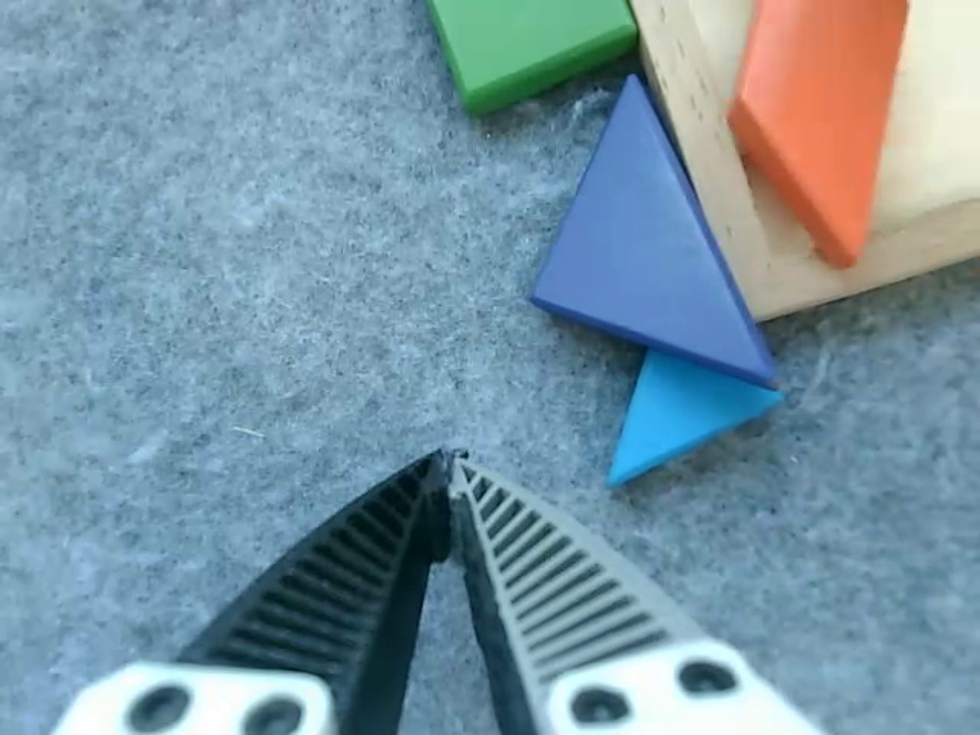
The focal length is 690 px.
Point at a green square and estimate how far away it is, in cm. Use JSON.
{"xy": [512, 49], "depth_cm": 13.3}
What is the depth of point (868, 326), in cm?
12.8
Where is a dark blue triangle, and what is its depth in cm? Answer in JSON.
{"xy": [634, 268], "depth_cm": 12.1}
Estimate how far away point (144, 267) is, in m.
0.151
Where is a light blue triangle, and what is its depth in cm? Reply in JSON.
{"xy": [685, 405], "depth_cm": 12.2}
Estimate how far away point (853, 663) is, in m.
0.122
